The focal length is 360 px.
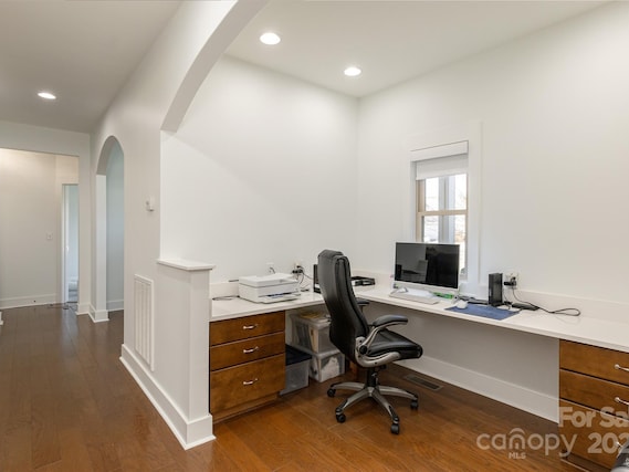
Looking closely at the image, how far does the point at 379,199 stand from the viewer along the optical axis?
12.5 ft

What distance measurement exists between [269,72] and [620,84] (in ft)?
8.76

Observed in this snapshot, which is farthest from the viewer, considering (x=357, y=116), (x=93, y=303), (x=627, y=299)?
(x=93, y=303)

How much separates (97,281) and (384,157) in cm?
425

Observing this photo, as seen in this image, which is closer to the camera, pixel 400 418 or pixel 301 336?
pixel 400 418

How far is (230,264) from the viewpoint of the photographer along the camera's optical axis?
317 cm

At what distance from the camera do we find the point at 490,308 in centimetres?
260

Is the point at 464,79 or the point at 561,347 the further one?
the point at 464,79

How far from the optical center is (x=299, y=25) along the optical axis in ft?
8.67

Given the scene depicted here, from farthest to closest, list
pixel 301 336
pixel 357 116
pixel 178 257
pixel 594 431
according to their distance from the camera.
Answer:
pixel 357 116 > pixel 301 336 > pixel 178 257 > pixel 594 431

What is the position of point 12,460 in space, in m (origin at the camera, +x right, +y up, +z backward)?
(-1.70, -1.27, -2.08)

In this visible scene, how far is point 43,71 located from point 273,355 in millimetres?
3270

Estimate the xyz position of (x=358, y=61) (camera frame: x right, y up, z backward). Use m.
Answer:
(0.39, 1.53, -3.18)

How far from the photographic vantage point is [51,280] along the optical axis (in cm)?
635

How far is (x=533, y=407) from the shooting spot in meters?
2.62

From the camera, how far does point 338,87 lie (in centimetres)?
377

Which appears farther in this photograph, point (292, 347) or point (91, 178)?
point (91, 178)

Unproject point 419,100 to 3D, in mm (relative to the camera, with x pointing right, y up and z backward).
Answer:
(999, 1293, -3452)

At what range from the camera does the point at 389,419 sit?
99.4 inches

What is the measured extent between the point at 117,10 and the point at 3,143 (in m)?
3.77

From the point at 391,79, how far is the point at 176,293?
9.06 ft

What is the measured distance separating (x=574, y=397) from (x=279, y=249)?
2.44 m

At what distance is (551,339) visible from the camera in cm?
255
